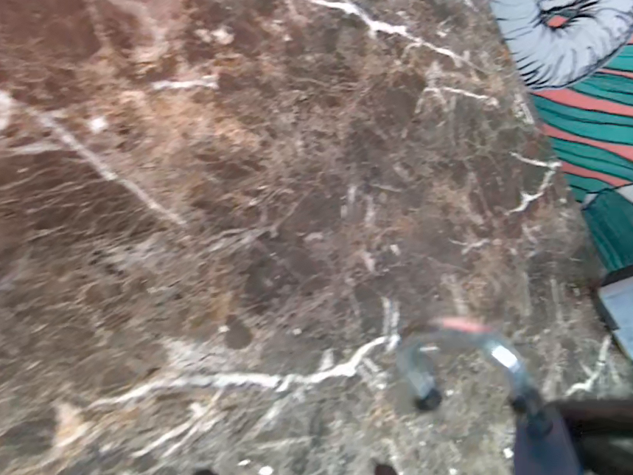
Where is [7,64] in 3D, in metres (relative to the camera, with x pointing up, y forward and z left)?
(0.072, 0.210, 0.139)

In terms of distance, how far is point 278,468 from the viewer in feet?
0.80

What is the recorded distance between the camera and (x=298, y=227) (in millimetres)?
298

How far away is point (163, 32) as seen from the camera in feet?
0.90

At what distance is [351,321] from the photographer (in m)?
0.31

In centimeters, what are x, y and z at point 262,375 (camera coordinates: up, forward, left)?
(-6.4, 25.3, 2.8)

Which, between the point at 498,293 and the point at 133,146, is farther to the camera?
the point at 498,293

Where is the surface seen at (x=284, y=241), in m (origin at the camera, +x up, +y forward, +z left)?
(-0.001, 0.288, 0.020)

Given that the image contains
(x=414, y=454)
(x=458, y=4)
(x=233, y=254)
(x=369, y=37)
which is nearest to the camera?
(x=233, y=254)

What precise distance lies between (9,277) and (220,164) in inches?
4.72

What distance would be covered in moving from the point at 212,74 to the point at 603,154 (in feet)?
1.83

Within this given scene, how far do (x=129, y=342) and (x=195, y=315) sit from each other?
0.03m

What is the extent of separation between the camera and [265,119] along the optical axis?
30.7 centimetres

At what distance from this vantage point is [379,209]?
35.5 cm

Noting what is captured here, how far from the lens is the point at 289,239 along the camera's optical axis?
29.1cm

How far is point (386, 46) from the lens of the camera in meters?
0.43

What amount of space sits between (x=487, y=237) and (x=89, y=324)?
34.3 cm

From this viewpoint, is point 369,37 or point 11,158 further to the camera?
point 369,37

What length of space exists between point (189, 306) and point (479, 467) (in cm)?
22.8

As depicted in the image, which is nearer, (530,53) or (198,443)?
(198,443)

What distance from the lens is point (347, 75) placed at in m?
0.38

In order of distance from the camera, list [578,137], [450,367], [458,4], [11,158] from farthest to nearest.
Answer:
1. [578,137]
2. [458,4]
3. [450,367]
4. [11,158]

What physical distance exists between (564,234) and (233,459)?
0.46 m
